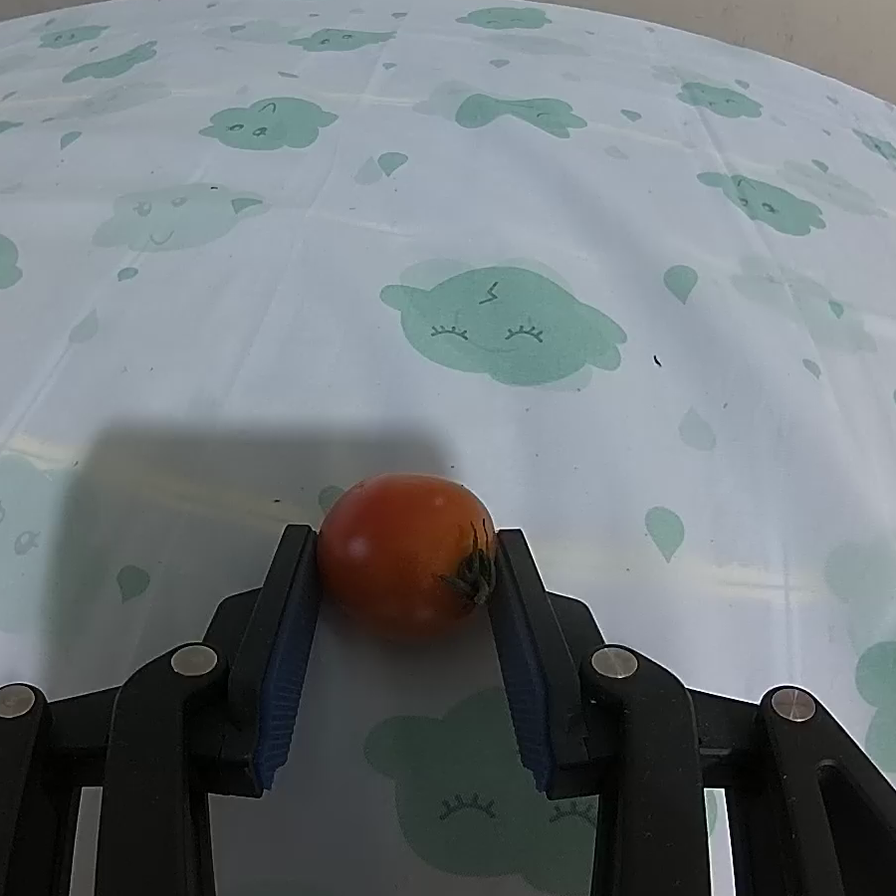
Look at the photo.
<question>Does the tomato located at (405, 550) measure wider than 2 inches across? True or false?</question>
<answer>false</answer>
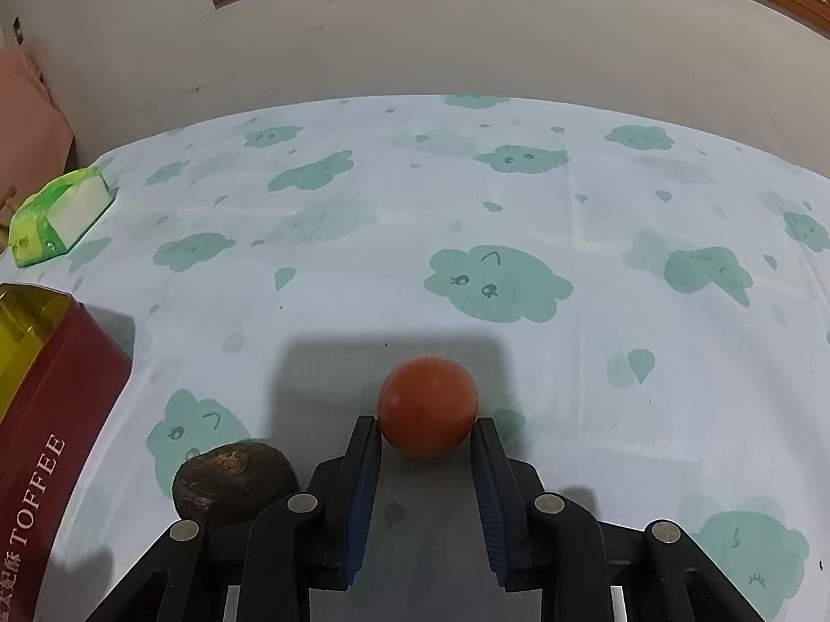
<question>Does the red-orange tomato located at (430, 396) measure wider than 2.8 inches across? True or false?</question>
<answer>false</answer>
